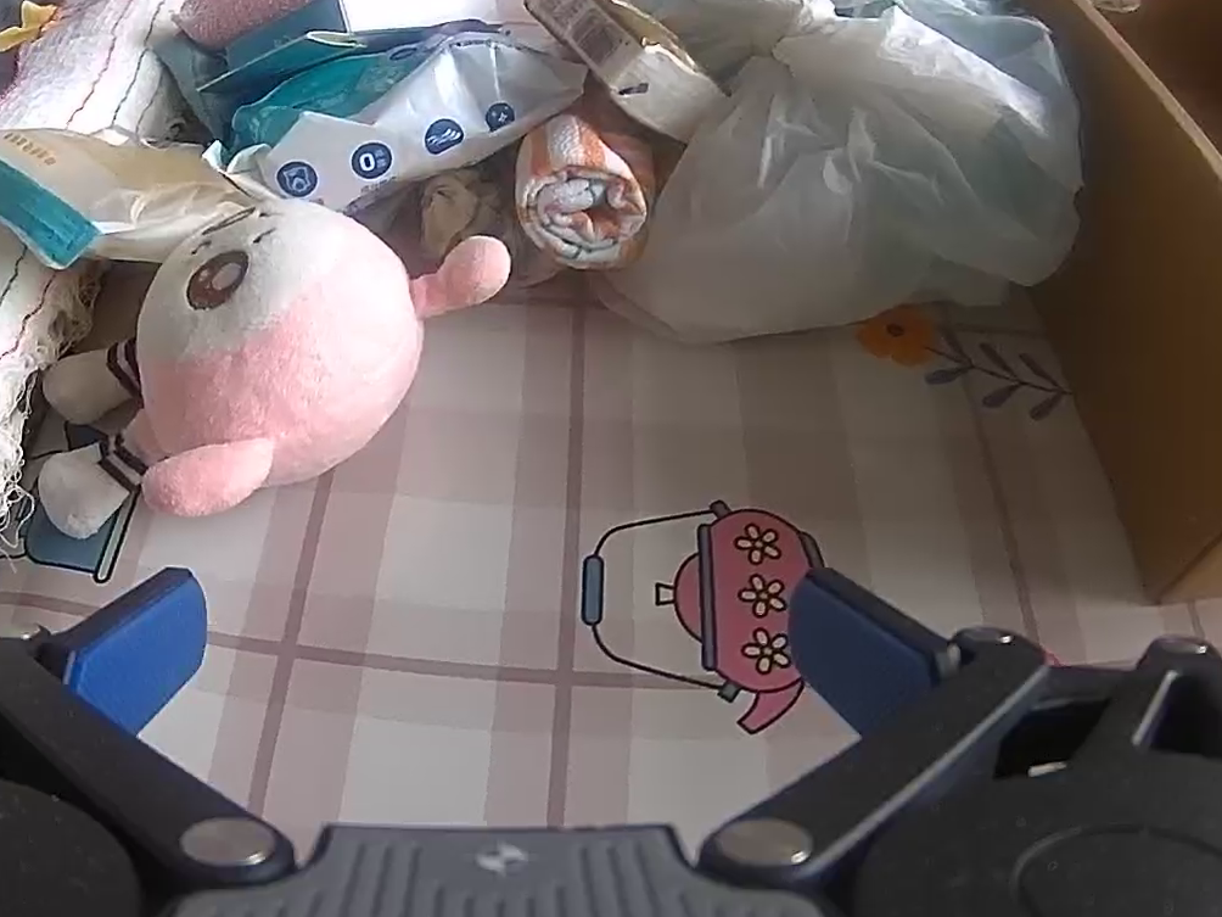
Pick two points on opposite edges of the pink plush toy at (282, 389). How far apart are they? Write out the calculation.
True span ~ 8.0 cm
Endpoints: (163, 265), (347, 456)
Apparent span = sqrt((347 - 163)**2 + (456 - 265)**2) = 265 px
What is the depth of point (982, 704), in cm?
7.6
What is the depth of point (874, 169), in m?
0.285
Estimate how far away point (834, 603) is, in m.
0.116
